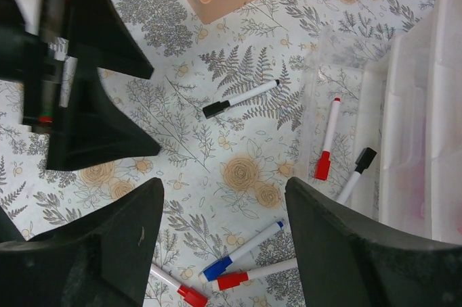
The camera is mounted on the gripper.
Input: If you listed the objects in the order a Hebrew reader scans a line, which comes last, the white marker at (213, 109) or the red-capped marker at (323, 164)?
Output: the white marker
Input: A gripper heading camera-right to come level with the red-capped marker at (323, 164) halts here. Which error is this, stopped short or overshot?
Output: stopped short
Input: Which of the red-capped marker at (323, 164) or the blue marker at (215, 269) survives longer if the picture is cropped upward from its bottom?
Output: the red-capped marker
